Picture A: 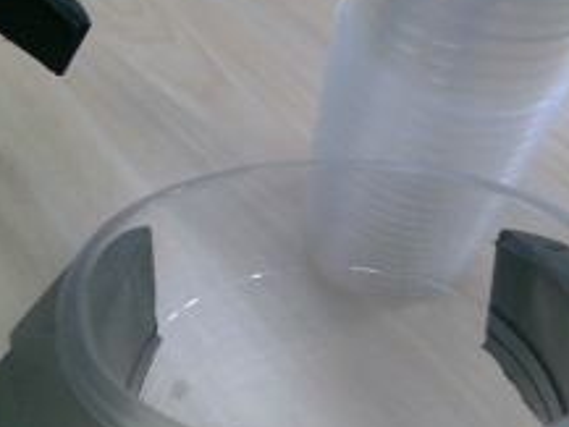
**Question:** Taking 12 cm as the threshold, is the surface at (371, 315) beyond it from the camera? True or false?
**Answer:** True

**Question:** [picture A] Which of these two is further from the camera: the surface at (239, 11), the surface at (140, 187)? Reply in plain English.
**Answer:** Of the surface at (239, 11) and the surface at (140, 187), the more distant from the viewpoint is the surface at (239, 11).

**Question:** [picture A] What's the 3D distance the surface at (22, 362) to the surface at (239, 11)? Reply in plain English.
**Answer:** The distance from the surface at (22, 362) to the surface at (239, 11) is 29.2 cm.

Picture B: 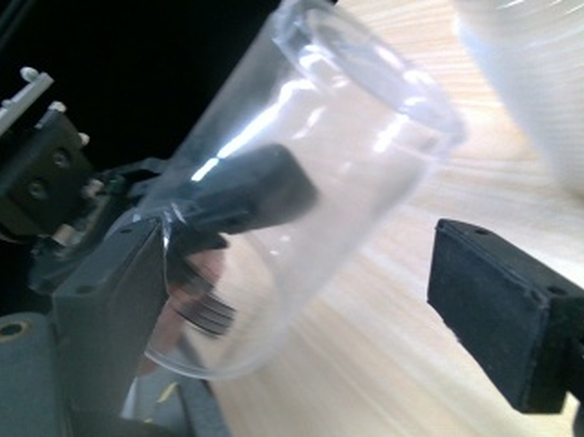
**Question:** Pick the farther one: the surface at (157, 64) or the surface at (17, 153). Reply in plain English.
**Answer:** Comparing the surface at (17, 153) and the surface at (157, 64), the more distant object is the surface at (157, 64).

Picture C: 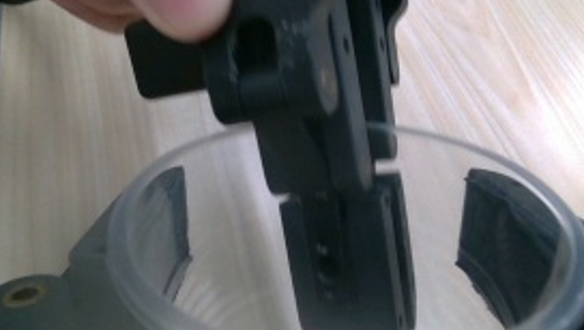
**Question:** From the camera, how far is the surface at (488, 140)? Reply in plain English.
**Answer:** The estimated depth of the surface at (488, 140) from the camera is 23.0 cm.

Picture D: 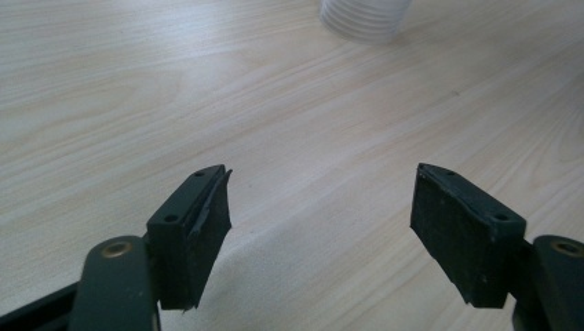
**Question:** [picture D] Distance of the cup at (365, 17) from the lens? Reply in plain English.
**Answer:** The cup at (365, 17) is at a depth of 22.3 cm.

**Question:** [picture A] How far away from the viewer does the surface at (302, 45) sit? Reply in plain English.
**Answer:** Seen from the camera, the surface at (302, 45) lies at a depth of 31.7 cm.

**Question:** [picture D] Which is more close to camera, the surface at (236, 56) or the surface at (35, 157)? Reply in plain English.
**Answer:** In the comparison between the surface at (236, 56) and the surface at (35, 157), the closer to the camera is the surface at (35, 157).

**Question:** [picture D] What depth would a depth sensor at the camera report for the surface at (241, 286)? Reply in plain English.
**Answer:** The surface at (241, 286) appears at a camera distance of 12.6 cm.

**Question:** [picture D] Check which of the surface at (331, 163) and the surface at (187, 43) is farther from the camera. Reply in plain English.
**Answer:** Of the surface at (331, 163) and the surface at (187, 43), the more distant from the viewpoint is the surface at (187, 43).

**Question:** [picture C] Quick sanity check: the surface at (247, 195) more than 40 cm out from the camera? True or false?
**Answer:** False

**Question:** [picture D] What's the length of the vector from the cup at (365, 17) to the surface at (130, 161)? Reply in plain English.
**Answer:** The actual distance between the cup at (365, 17) and the surface at (130, 161) is close to 19.0 cm.

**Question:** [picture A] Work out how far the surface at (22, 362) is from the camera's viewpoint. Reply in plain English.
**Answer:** Along the camera's viewing axis, the surface at (22, 362) is 7.5 cm out.

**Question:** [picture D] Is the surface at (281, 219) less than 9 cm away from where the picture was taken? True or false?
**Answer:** False

